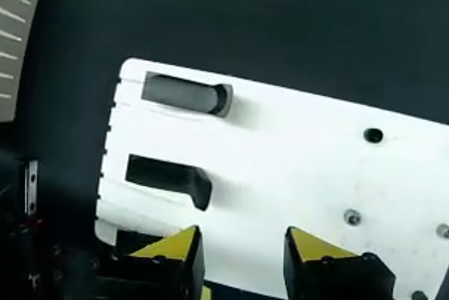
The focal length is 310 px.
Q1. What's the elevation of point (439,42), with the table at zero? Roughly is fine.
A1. It's 0 millimetres up.

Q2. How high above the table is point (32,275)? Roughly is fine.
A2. Its height is 128 millimetres.

